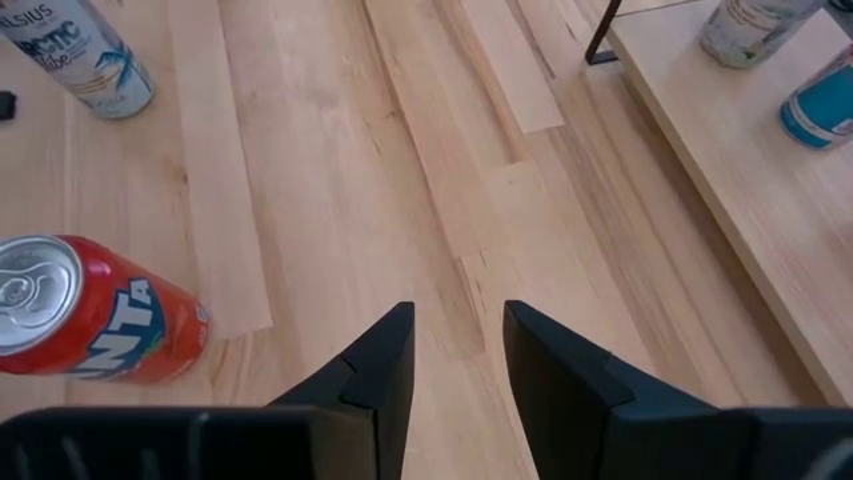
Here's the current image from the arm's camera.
The three-part move needed to put the fingertips on the red can at 99,322 is 158 mm to the left, 46 mm down and 73 mm forward.
The along-axis distance from the fingertips to the silver lid at 40,260 works out to 79 mm.
To reach the silver lid at 40,260, the hand has to go left.
